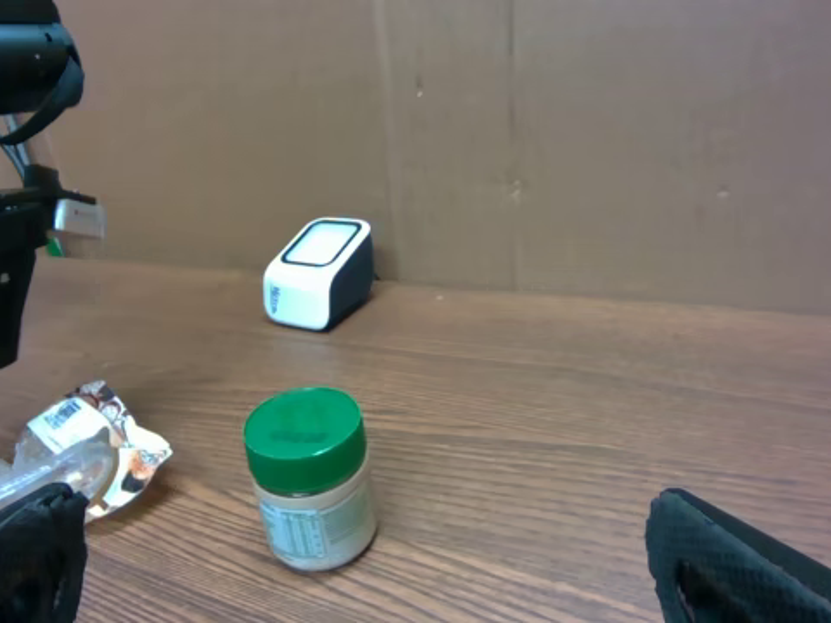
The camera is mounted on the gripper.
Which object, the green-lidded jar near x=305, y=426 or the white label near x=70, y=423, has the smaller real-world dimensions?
The white label.
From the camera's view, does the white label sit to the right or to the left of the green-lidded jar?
Left.
